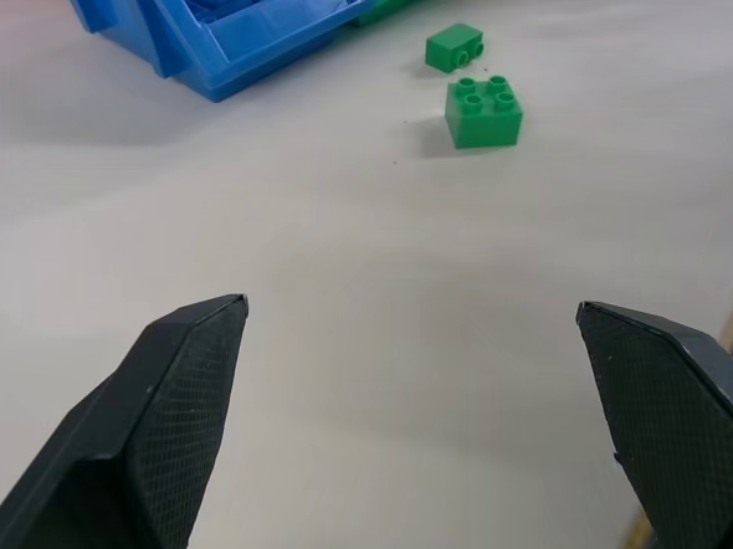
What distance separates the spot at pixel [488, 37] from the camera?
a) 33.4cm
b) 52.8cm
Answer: a
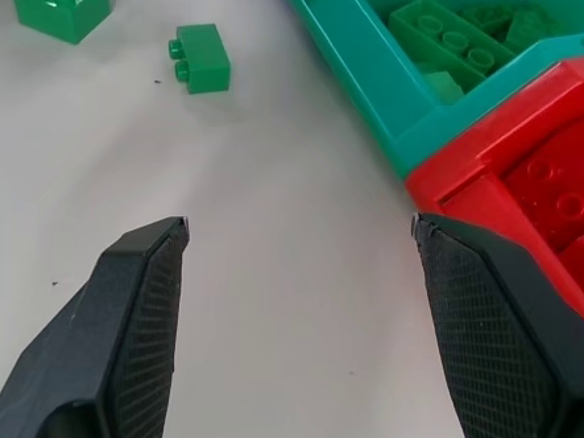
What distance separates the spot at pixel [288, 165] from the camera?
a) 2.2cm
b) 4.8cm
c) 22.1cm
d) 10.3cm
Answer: c
